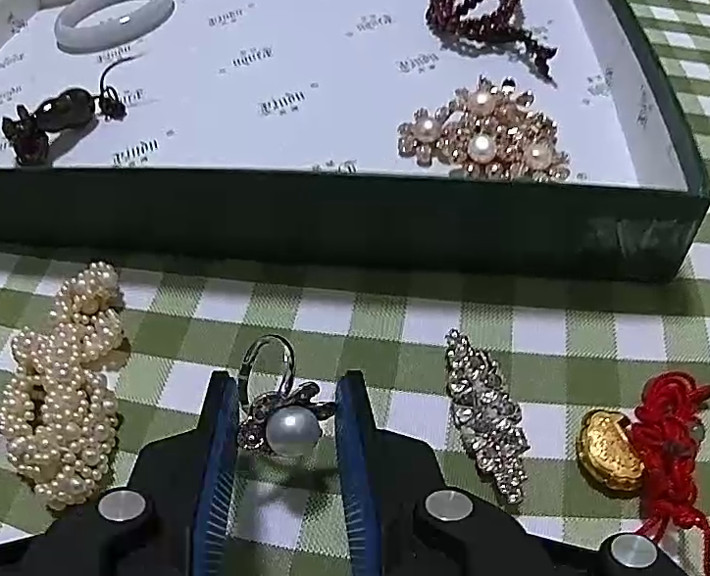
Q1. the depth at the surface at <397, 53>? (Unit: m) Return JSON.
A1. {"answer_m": 0.243}

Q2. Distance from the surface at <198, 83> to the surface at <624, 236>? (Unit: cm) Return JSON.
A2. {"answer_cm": 18.1}

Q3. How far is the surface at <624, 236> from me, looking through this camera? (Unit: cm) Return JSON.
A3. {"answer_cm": 14.7}

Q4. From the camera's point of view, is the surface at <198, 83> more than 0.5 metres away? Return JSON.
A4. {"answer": false}

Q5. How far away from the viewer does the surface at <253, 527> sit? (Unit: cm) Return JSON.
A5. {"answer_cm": 12.8}

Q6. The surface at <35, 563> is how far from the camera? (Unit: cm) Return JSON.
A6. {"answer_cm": 6.2}

